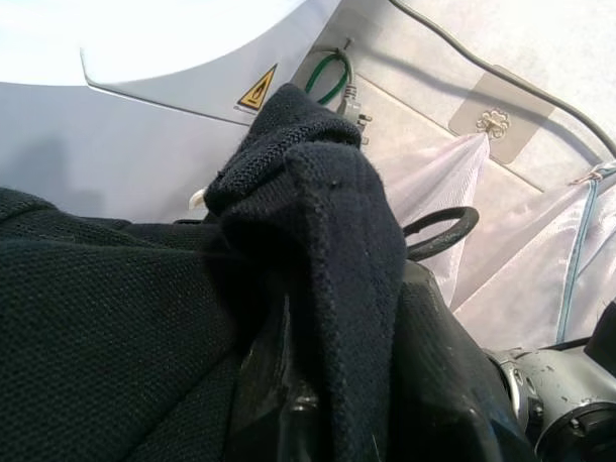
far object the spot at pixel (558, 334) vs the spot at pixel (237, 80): the spot at pixel (558, 334)
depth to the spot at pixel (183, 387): 7.1 cm
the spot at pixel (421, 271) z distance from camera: 8.1 cm
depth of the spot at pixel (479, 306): 43.0 cm
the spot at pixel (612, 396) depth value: 20.3 cm
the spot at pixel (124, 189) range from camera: 25.9 cm
